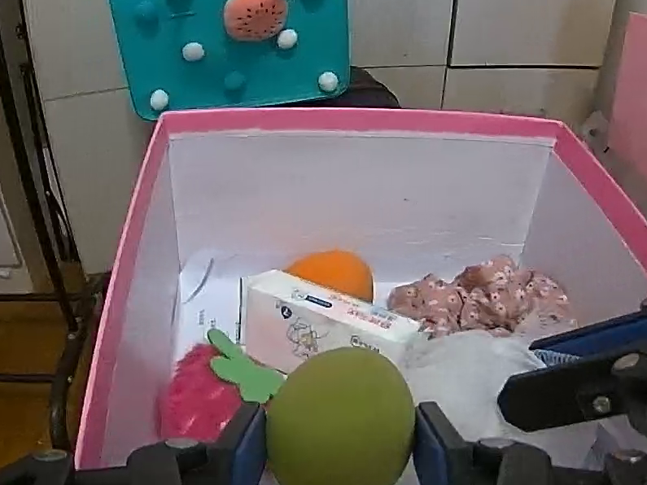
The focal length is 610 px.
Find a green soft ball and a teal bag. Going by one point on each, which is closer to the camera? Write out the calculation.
Green soft ball: at (341, 419), depth ≈ 13.0 cm
Teal bag: at (237, 26), depth ≈ 68.7 cm
Comparison: 13.0 < 68.7
Closer to the camera: green soft ball
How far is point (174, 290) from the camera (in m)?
0.30
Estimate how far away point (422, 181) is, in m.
0.31
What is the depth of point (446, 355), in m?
0.19
